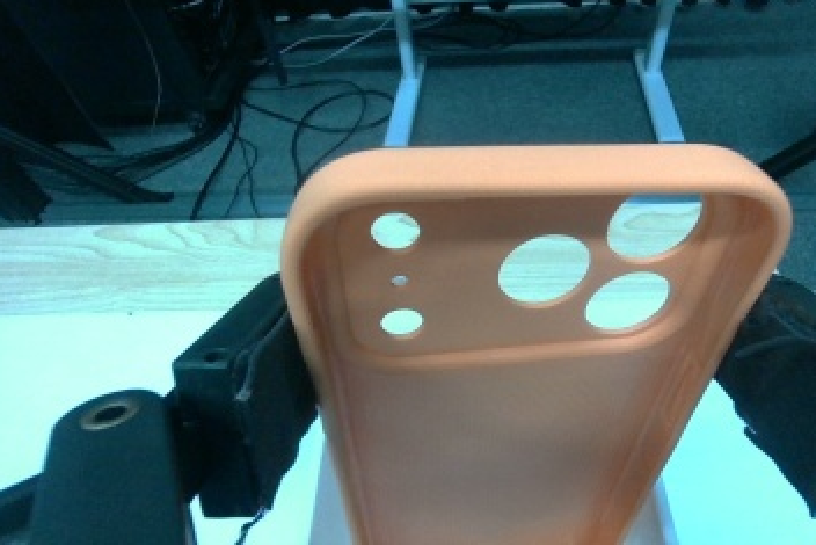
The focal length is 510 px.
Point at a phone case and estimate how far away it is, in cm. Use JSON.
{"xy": [525, 372], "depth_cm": 8.8}
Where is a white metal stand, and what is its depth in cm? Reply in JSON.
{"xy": [659, 98], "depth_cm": 145.6}
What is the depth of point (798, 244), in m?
1.131
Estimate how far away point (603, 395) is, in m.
0.093
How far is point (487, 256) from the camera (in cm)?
7.5
